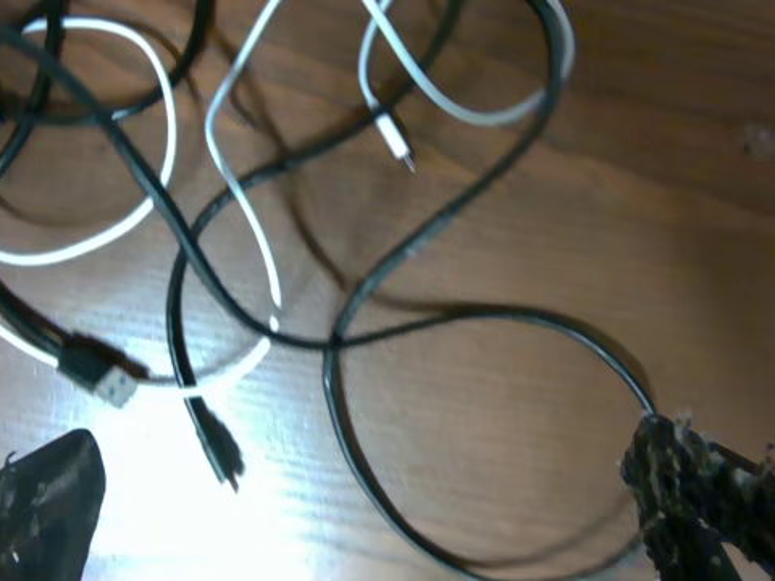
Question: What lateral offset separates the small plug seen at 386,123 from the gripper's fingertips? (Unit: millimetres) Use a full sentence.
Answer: Lining my fingers up with the small plug seen at 386,123 takes a sideways move of 13 mm right.

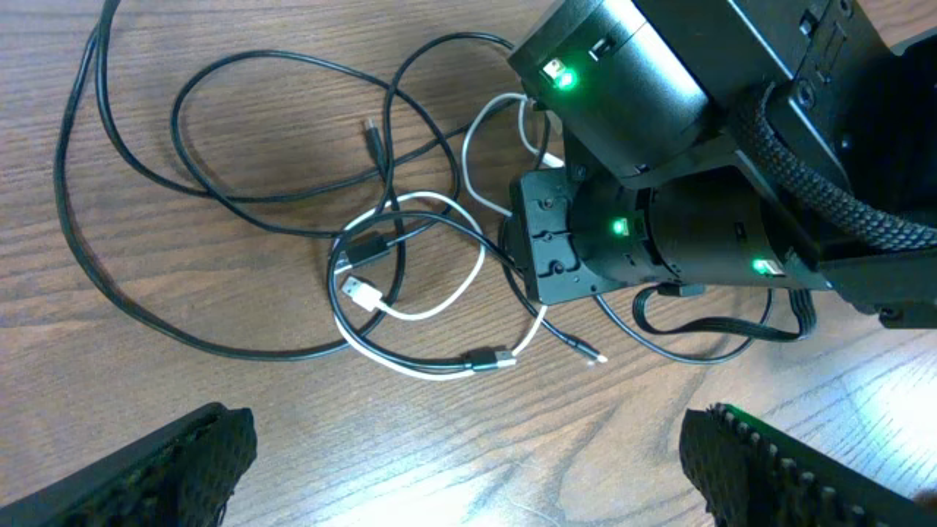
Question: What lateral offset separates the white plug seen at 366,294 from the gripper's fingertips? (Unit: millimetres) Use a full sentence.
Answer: Lining my fingers up with the white plug seen at 366,294 takes a sideways move of 69 mm left.

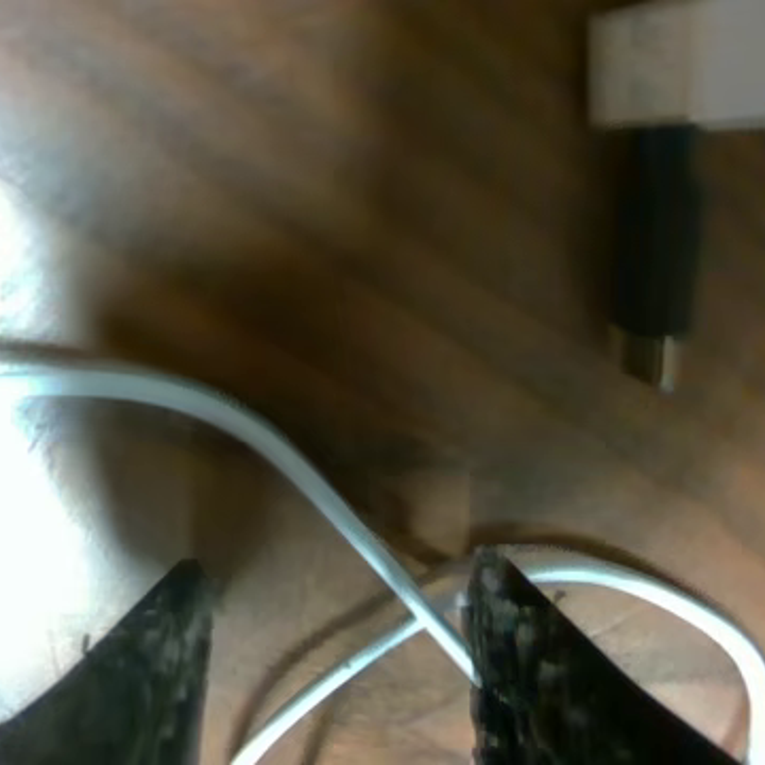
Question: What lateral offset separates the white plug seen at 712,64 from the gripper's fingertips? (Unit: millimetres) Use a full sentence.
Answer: Lining my fingers up with the white plug seen at 712,64 takes a sideways move of 43 mm right.

